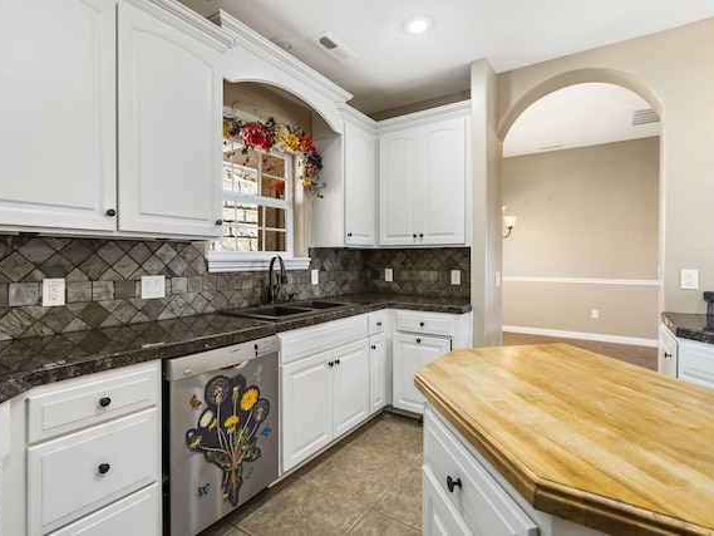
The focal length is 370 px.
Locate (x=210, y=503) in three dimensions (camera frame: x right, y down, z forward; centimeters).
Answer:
(-65, 104, 164)

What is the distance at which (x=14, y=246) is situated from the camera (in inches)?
61.9

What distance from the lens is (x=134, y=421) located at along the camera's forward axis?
1391 millimetres

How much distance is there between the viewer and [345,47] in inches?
101

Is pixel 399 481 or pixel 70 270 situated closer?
pixel 70 270

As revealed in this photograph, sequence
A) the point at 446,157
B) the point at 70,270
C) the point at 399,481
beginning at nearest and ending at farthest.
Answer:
the point at 70,270 → the point at 399,481 → the point at 446,157

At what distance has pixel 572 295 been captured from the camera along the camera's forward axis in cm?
550

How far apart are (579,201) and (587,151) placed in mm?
735

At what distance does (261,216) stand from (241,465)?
68.5 inches

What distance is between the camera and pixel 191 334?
1.66m

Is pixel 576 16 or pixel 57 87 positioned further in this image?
pixel 576 16

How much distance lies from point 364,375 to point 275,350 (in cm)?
96

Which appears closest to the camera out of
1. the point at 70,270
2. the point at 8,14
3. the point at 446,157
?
the point at 8,14

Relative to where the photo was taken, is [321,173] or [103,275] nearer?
[103,275]

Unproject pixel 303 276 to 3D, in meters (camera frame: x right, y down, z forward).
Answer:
(-0.44, 0.07, 3.03)

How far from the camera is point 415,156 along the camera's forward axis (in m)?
3.10

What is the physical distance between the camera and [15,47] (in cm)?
130

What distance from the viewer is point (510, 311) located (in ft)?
19.9

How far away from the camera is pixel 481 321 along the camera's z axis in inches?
111

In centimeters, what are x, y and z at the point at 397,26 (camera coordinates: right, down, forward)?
(26, -154, 234)

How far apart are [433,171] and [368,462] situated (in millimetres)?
2224

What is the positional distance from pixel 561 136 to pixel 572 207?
1.16m

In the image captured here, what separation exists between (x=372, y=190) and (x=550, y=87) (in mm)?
1624
